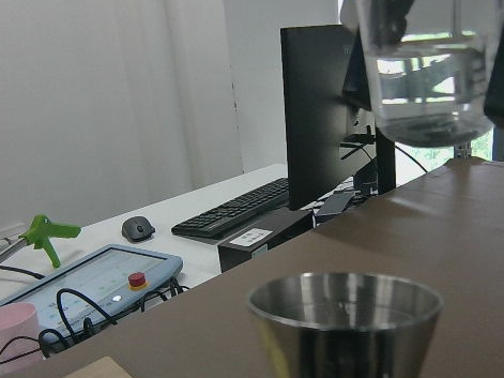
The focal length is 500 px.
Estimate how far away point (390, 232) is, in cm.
86.4
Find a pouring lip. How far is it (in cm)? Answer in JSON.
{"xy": [431, 313], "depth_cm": 13.4}
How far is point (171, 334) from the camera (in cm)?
61.3
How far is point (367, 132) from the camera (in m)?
1.151
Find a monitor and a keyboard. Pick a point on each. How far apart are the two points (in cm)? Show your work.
Monitor: at (322, 120), depth ≈ 94.8 cm
Keyboard: at (212, 224), depth ≈ 117.5 cm
Gap across the image ≈ 32.2 cm
Depth gap = 117.5 − 94.8 = 22.7 cm
Total distance = √(gap across the image² + depth gap²) = √(32.2² + 22.7²) = 39.4 cm
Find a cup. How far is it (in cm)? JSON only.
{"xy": [8, 321], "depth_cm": 72.2}
